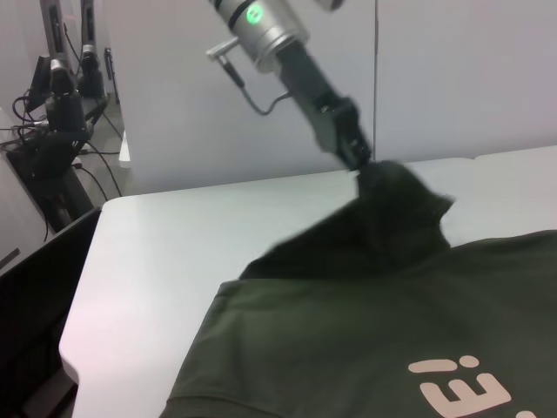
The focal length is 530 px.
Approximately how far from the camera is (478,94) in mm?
858

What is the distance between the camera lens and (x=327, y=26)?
2.551 ft

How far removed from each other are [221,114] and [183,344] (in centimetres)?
45.2

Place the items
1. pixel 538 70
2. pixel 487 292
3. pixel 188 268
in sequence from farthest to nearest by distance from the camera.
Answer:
1. pixel 538 70
2. pixel 188 268
3. pixel 487 292

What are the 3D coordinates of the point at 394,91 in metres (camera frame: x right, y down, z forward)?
(0.175, -0.189, 0.837)

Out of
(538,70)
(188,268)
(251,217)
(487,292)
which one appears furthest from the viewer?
(538,70)

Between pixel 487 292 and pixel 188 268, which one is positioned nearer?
pixel 487 292

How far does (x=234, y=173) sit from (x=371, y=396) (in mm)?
544

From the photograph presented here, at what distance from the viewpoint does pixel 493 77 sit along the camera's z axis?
850mm

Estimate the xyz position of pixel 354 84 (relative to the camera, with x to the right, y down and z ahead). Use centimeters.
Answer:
(11.0, -19.8, 82.2)

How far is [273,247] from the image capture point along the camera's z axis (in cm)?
60.7

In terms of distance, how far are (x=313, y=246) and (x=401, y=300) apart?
0.359 ft

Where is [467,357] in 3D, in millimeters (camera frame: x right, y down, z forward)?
(140, 111, 405)

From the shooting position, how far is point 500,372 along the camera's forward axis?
0.387 metres

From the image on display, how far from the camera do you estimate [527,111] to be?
88.5 cm

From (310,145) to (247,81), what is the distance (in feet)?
0.476

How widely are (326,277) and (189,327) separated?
0.467 ft

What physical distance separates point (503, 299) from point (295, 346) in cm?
19.6

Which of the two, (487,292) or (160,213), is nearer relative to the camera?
(487,292)

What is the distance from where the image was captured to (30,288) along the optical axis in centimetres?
63.3

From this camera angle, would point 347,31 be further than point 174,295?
Yes

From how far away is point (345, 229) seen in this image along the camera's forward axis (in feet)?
1.790

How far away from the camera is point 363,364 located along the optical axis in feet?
1.324
